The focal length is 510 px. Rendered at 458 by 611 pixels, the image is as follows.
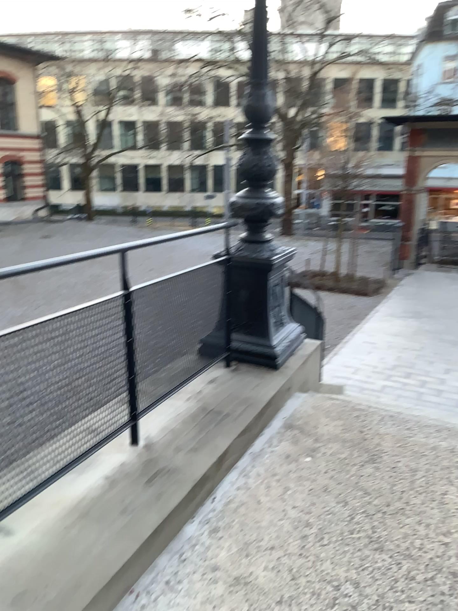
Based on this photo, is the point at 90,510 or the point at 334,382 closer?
the point at 90,510

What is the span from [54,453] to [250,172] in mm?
2170

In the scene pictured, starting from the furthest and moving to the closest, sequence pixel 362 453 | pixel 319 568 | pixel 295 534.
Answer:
pixel 362 453
pixel 295 534
pixel 319 568

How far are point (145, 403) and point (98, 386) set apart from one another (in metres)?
0.46

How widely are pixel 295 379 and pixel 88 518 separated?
2.02 meters

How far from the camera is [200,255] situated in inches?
120

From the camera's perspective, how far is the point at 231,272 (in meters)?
3.52

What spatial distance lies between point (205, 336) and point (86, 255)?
1.26 meters

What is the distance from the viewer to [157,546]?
6.66ft

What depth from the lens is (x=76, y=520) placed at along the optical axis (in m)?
2.03

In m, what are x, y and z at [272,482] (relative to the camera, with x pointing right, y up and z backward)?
(0.22, -0.92, -2.53)

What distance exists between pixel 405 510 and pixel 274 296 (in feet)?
5.79

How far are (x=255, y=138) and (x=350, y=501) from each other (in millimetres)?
2266

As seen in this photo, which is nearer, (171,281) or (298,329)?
(171,281)

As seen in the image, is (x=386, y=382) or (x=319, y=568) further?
(x=386, y=382)

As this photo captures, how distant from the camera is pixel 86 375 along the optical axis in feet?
7.21

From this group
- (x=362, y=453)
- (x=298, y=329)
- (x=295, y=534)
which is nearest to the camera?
(x=295, y=534)

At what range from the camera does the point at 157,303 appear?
2.65m

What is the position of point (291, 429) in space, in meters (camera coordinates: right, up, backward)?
(0.38, -0.79, -3.05)

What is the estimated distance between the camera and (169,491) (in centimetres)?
220

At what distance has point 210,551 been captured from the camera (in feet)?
6.79

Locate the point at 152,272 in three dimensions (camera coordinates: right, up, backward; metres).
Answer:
(-0.39, 0.14, -2.63)

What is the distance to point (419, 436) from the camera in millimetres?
2955
